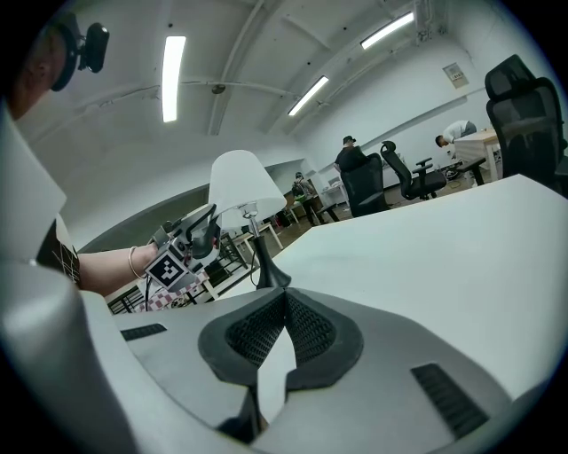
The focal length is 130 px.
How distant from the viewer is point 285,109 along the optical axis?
9.231 ft

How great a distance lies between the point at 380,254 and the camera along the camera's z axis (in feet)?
0.848

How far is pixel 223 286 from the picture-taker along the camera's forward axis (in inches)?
94.69

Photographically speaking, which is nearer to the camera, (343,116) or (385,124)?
(385,124)

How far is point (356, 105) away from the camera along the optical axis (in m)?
2.538

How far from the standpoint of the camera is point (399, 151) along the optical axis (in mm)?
2477

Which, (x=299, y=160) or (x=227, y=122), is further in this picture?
(x=299, y=160)

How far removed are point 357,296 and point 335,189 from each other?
13.749 ft

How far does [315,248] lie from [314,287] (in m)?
0.208

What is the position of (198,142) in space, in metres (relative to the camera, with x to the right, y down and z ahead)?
(-2.040, -1.870, 2.545)

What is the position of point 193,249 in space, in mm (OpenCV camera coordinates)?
(-171, 50, 218)

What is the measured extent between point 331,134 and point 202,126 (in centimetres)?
340.7

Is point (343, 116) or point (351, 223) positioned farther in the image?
point (343, 116)

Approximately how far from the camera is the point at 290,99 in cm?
257.5

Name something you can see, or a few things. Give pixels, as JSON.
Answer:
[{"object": "lamp", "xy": [241, 186]}]

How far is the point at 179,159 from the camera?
2.336 m

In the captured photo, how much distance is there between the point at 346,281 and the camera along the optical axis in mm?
242

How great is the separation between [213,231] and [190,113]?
3303mm
